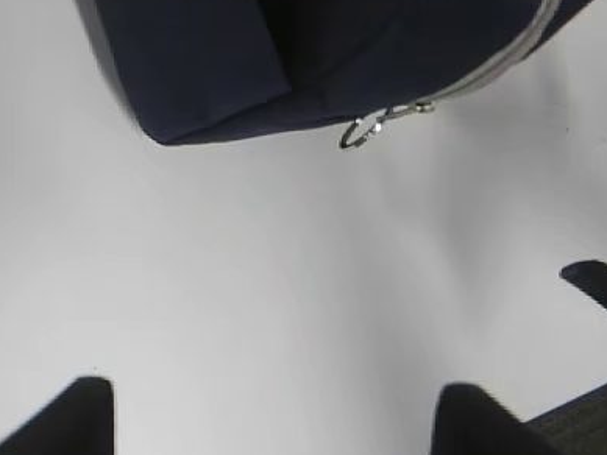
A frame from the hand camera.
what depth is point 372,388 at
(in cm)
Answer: around 36.0 centimeters
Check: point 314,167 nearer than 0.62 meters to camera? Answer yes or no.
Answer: yes
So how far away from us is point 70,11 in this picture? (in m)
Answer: around 0.311 meters
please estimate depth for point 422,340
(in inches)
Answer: around 14.7 inches
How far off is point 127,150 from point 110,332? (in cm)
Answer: around 7.6 centimeters
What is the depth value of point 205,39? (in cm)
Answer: around 25.6 centimeters
